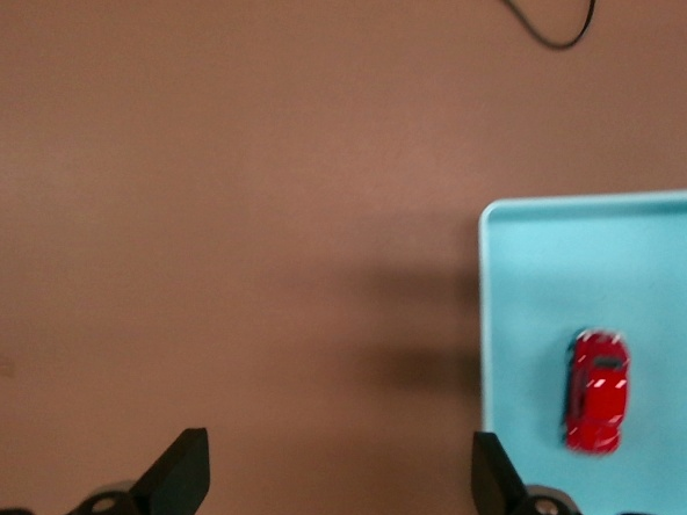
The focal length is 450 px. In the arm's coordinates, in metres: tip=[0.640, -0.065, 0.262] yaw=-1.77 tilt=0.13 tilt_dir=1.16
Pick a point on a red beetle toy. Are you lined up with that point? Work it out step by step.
Red beetle toy: pixel (599, 362)
Going straight down, the gripper lands at: (396, 319)
Error right in the picture ≈ 0.171 m
Error up in the picture ≈ -0.031 m
Picture right, in the arm's axes = (cos(yaw), sin(yaw)) = (cos(-1.77), sin(-1.77)) = (-0.198, -0.980)
Picture up, in the arm's axes = (-sin(yaw), cos(yaw)) = (0.980, -0.198)
Move = error right × picture right + error up × picture up = 0.171 × (-0.198, -0.980) + (-0.031) × (0.980, -0.198) = (-0.064, -0.161) m
Target = tip + move = (0.640, -0.065) + (-0.064, -0.161) = (0.576, -0.226) m
Length of the move = √((-0.064)² + (-0.161)²) = 0.173 m
Lined up (within 0.02 m)? 0.173 ≥ 0.02, so no
